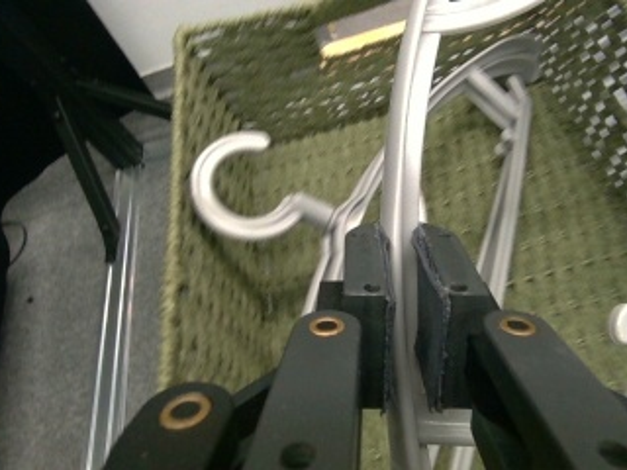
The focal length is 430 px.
Prompt: Give the depth of the point at 208,324 relative to the camera. Measure in millimetres. Format: JSON
Response: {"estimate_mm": 211}

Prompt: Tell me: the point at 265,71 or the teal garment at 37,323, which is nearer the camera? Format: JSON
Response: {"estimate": null}

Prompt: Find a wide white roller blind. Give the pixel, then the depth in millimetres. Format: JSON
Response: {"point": null, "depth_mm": null}

Prompt: The point at 349,49 or the green woven basket at 575,214: which one is nearer the camera? Format: JSON
Response: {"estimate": "green woven basket at 575,214"}

